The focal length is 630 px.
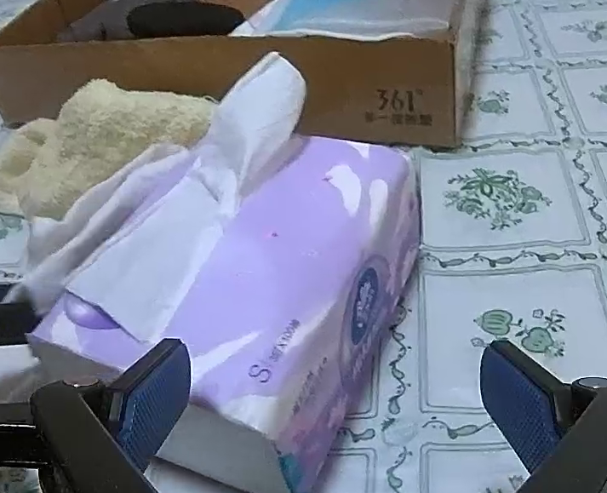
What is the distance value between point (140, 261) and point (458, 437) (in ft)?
0.427

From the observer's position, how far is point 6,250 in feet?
1.145

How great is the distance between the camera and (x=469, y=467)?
0.214 meters

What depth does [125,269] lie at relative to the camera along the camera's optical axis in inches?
8.45

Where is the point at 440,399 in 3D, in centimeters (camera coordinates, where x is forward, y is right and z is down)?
(23.6, 5.2, 5.9)

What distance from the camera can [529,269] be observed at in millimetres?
275

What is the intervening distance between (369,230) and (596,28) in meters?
0.311

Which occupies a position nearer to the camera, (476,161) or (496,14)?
(476,161)

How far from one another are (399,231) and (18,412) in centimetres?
18.3

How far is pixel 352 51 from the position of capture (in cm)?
31.2

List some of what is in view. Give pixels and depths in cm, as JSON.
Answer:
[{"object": "yellow towel", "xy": [108, 139], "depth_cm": 30.3}, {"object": "purple tissue pack", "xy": [253, 275], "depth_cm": 20.4}, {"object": "cardboard box", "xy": [345, 90], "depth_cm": 33.0}]

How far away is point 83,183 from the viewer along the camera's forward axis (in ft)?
1.025

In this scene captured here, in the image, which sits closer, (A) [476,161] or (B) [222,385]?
(B) [222,385]

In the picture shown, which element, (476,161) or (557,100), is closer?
(476,161)

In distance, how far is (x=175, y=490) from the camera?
0.740ft

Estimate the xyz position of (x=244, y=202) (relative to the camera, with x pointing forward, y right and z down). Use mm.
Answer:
(226, -21, -16)

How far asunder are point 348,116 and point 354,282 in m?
0.153

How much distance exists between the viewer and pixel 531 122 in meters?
0.351
